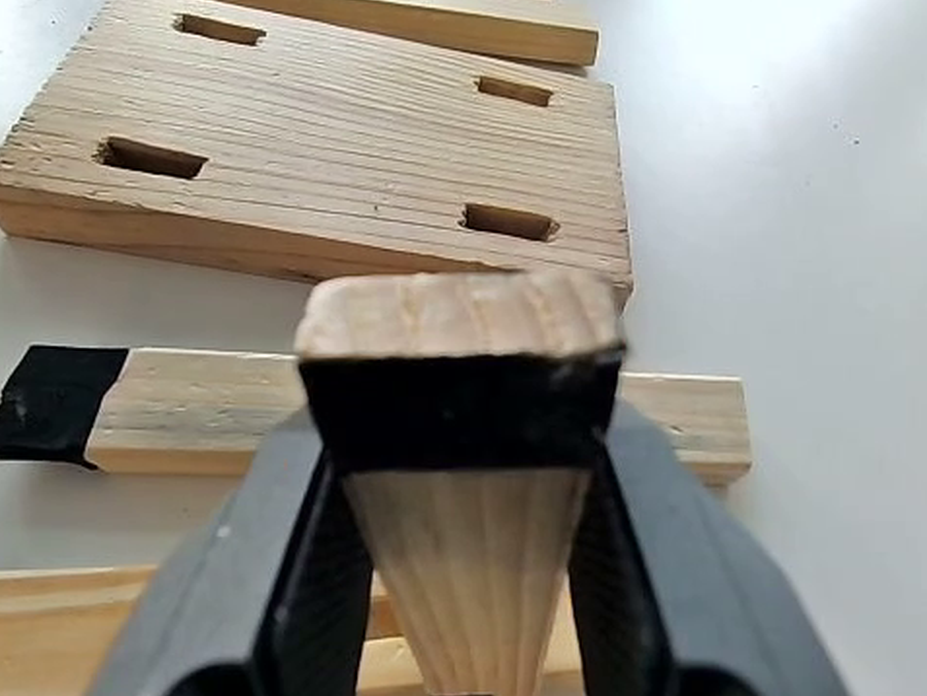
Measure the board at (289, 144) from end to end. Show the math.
Physical size: about 23.1 cm
Endpoints: (32, 104), (623, 198)
Size in the image = sqrt((623 - 32)^2 + (198 - 104)^2) = 598 px
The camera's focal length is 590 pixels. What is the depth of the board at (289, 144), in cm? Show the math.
Distance = focal length * physical size / size in the image = 590 * 23.1 / 598 = 22.8 cm
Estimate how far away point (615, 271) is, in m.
0.23
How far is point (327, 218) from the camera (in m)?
0.22
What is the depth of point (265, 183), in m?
0.22
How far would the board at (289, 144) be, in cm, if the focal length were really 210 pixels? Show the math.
Distance = focal length * physical size / size in the image = 210 * 23.1 / 598 = 8.1 cm
